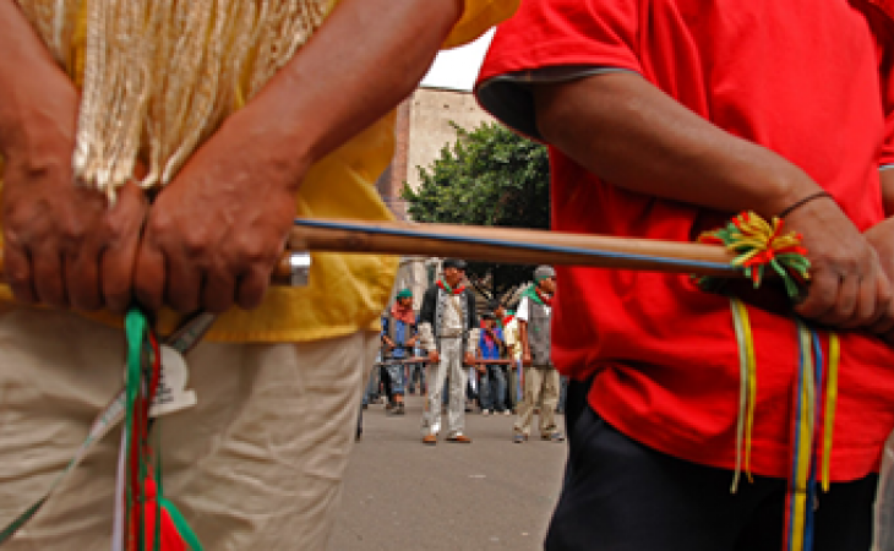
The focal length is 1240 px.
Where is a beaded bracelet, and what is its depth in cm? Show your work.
Pixel: (803, 202)
Opposite edges: (777, 216), (827, 191)
Size in the image = √((827 - 777)² + (216 - 191)²) = 56 px
True size ≈ 5.9 cm
Depth = focal length · true size / size in the image = 1240 · 5.9 / 56 = 130.6 cm
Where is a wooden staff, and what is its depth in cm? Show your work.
Pixel: (513, 245)
Opposite edges: (293, 230), (730, 260)
Size in the image = √((730 - 293)² + (260 - 230)²) = 438 px
True size ≈ 42.2 cm
Depth = focal length · true size / size in the image = 1240 · 42.2 / 438 = 119.5 cm
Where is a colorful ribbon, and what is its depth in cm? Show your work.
Pixel: (762, 251)
Opposite edges: (706, 232), (808, 268)
Size in the image = √((808 - 706)² + (268 - 232)²) = 108 px
True size ≈ 11.3 cm
Depth = focal length · true size / size in the image = 1240 · 11.3 / 108 = 129.7 cm
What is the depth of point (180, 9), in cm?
110.0
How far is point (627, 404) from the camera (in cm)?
131.0
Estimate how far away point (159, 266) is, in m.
1.050
